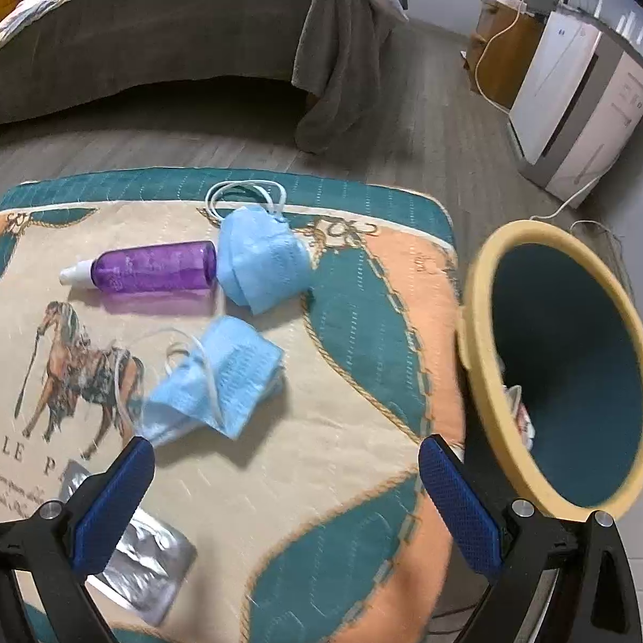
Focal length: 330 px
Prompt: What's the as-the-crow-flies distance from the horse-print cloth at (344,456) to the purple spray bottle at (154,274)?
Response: about 6.2 in

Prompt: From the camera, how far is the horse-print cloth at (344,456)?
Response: about 6.8 in

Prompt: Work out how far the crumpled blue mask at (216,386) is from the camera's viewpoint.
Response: about 6.4 in

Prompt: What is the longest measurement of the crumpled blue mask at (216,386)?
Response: about 2.9 in

